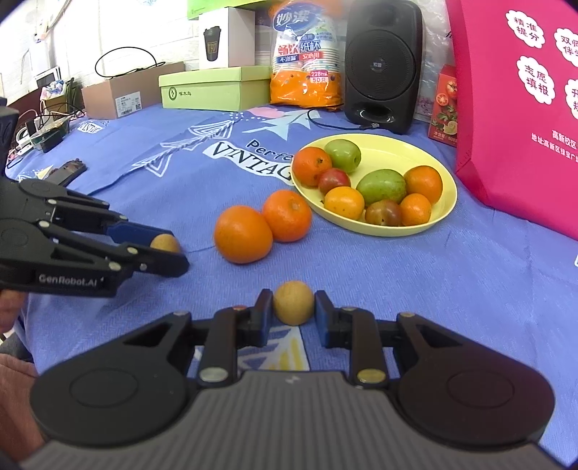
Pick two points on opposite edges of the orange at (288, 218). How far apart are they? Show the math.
True span ≈ 4.2 cm
Edges: (276, 191), (299, 239)
Span in pixels = sqrt((299 - 276)^2 + (239 - 191)^2) = 53 px
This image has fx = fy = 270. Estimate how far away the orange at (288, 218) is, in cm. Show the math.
Depth = focal length * true span / span in pixels = 270 * 4.2 / 53 = 21.4 cm
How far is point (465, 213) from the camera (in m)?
0.243
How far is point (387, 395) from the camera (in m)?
0.050
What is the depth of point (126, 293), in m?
0.172
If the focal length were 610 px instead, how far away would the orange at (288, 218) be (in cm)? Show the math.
Depth = focal length * true span / span in pixels = 610 * 4.2 / 53 = 48.3 cm
